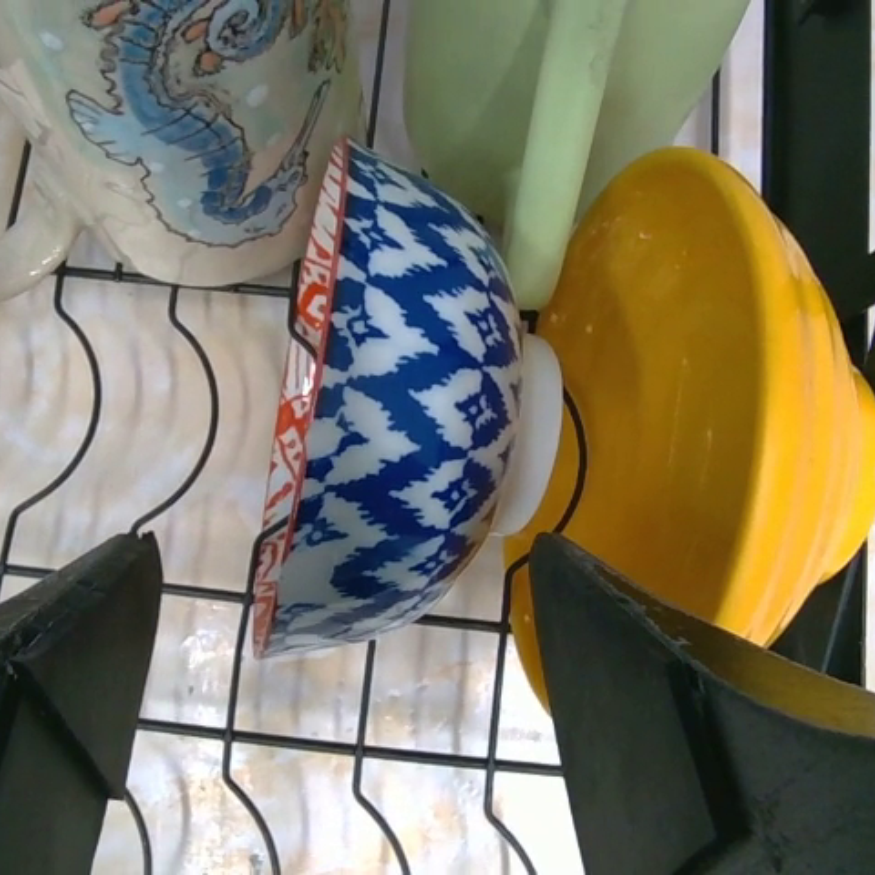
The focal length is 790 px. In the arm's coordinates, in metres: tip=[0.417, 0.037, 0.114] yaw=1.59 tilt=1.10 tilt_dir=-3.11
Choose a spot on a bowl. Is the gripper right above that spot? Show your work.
Bowl: at (414, 423)
Where the gripper would land: (338, 551)
Gap right in the picture ~ 0.013 m
Gap up in the picture ~ 0.020 m
Picture right, in the arm's axes = (cos(yaw), sin(yaw)) = (cos(1.59), sin(1.59)) = (-0.019, 1.000)
Picture up, in the arm's axes = (-sin(yaw), cos(yaw)) = (-1.000, -0.019)
Move = gap right * picture right + gap up * picture up = 0.013 * (-0.019, 1.000) + 0.020 * (-1.000, -0.019) = (-0.020, 0.013) m
Goal = tip + move = (0.417, 0.037) + (-0.020, 0.013) = (0.397, 0.050) m
Length of the move = sqrt((-0.020)**2 + 0.013**2) = 0.024 m
Lined up (within 0.02 m)? 0.024 >= 0.02, so no
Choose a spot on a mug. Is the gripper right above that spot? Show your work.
Mug: at (179, 99)
Where the gripper would land: (338, 551)
Gap right in the picture ~ -0.031 m
Gap up in the picture ~ 0.087 m
Picture right, in the arm's axes = (cos(yaw), sin(yaw)) = (cos(1.59), sin(1.59)) = (-0.019, 1.000)
Picture up, in the arm's axes = (-sin(yaw), cos(yaw)) = (-1.000, -0.019)
Move = gap right * picture right + gap up * picture up = -0.031 * (-0.019, 1.000) + 0.087 * (-1.000, -0.019) = (-0.086, -0.033) m
Goal = tip + move = (0.417, 0.037) + (-0.086, -0.033) = (0.331, 0.004) m
Length of the move = sqrt((-0.086)**2 + (-0.033)**2) = 0.092 m
Lined up (within 0.02 m)? 0.092 >= 0.02, so no
